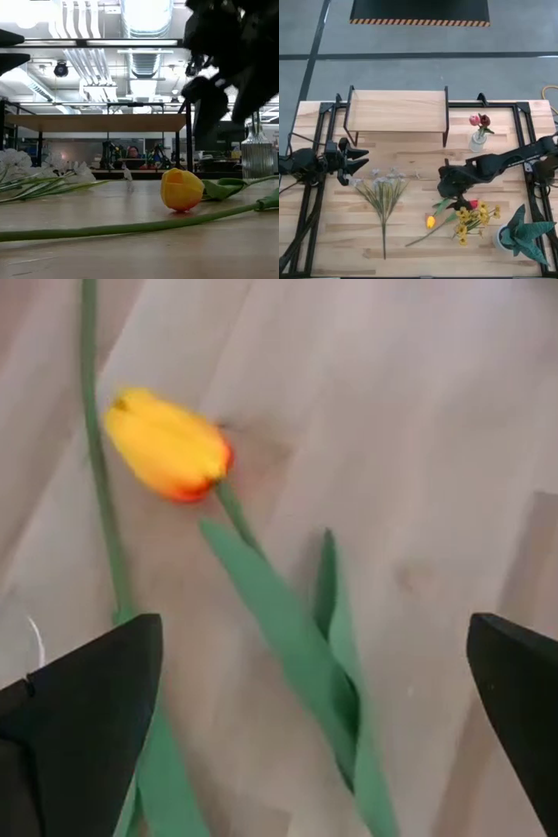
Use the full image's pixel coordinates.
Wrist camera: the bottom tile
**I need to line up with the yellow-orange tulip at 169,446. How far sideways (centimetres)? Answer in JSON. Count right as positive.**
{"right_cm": -4.9}

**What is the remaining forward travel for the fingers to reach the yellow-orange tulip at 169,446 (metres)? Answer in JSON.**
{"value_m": 0.080}

